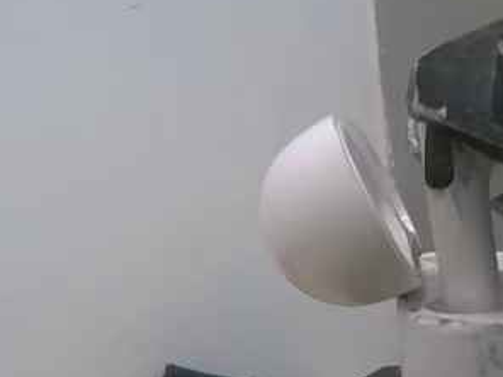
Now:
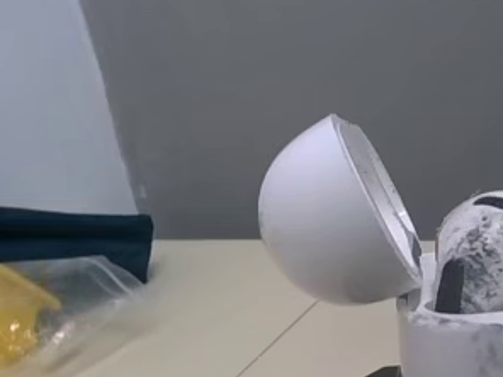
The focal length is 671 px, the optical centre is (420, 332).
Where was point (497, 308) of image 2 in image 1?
moved
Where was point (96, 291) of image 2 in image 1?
out of view
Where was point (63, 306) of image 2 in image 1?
out of view
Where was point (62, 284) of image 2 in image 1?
out of view
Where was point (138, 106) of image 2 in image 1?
hidden
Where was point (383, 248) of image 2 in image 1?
moved
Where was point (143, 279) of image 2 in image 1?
out of view
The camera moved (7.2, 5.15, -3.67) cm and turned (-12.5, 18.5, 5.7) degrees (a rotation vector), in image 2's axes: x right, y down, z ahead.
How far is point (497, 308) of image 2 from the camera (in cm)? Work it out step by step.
Same point in image 1: it moved, so can't triangulate
Depth ≈ 7.3 cm
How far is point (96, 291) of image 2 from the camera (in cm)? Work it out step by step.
Same point in image 1: out of view, so can't triangulate
Depth ≈ 54.4 cm
